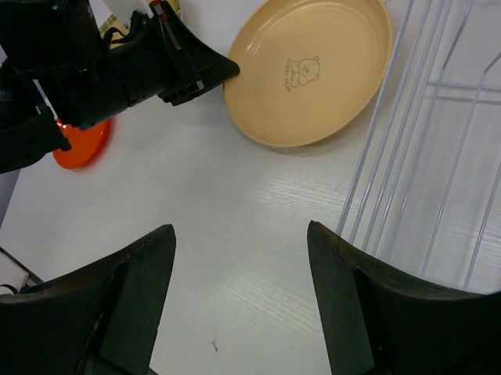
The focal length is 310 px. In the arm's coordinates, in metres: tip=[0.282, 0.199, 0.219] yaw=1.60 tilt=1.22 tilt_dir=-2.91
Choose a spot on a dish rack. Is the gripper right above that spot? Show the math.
Dish rack: pixel (421, 210)
Going straight down, the gripper lands at: (340, 256)
Gap right in the image ≈ 0.078 m
Gap up in the image ≈ 0.038 m
Image right, in the arm's axes = (cos(yaw), sin(yaw)) = (cos(1.60), sin(1.60)) = (-0.029, 1.000)
Image up, in the arm's axes = (-sin(yaw), cos(yaw)) = (-1.000, -0.029)
Move = gap right × image right + gap up × image up = 0.078 × (-0.029, 1.000) + 0.038 × (-1.000, -0.029) = (-0.040, 0.077) m
New position = tip + move = (0.282, 0.199) + (-0.040, 0.077) = (0.242, 0.276) m
Distance to move = √((-0.040)² + 0.077²) = 0.087 m
Lined up (within 0.02 m)? 0.087 ≥ 0.02, so no
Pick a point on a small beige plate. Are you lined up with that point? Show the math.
Small beige plate: pixel (311, 58)
Going straight down, the gripper lands at: (340, 256)
Gap right in the image ≈ -0.008 m
Gap up in the image ≈ 0.229 m
Image right, in the arm's axes = (cos(yaw), sin(yaw)) = (cos(1.60), sin(1.60)) = (-0.029, 1.000)
Image up, in the arm's axes = (-sin(yaw), cos(yaw)) = (-1.000, -0.029)
Move = gap right × image right + gap up × image up = -0.008 × (-0.029, 1.000) + 0.229 × (-1.000, -0.029) = (-0.229, -0.015) m
New position = tip + move = (0.282, 0.199) + (-0.229, -0.015) = (0.053, 0.184) m
Distance to move = √((-0.229)² + (-0.015)²) = 0.229 m
Lined up (within 0.02 m)? 0.229 ≥ 0.02, so no
